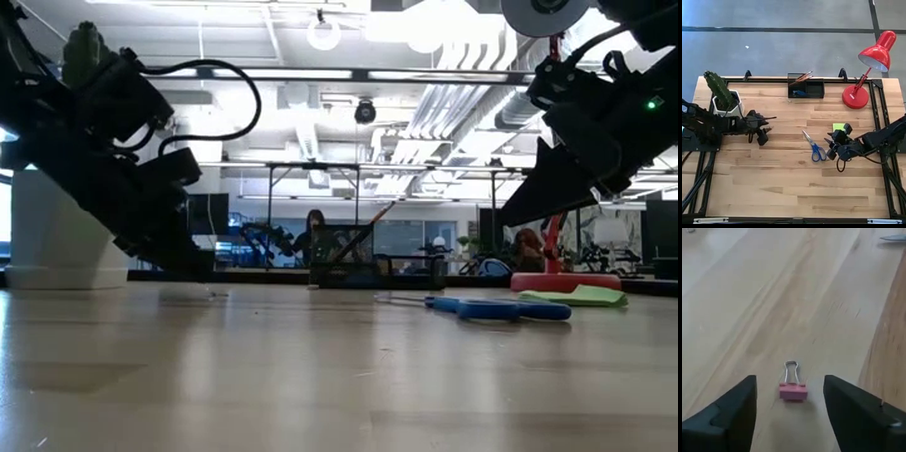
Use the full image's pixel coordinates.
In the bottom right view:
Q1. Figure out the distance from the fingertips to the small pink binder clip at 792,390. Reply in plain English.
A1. My estimate: 0.5 in.

